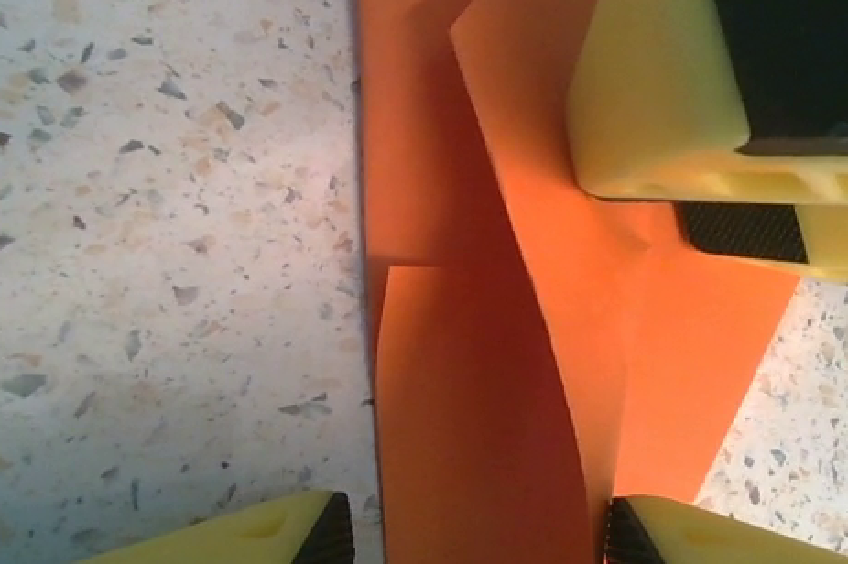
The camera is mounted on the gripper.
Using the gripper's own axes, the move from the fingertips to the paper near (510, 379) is 0.4 centimeters to the right, 0.6 centimeters up and 2.4 centimeters forward.
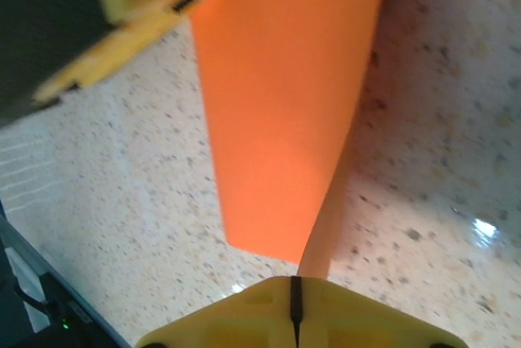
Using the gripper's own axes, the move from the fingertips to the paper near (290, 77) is 0.2 centimeters to the left, 3.8 centimeters up and 4.4 centimeters forward.
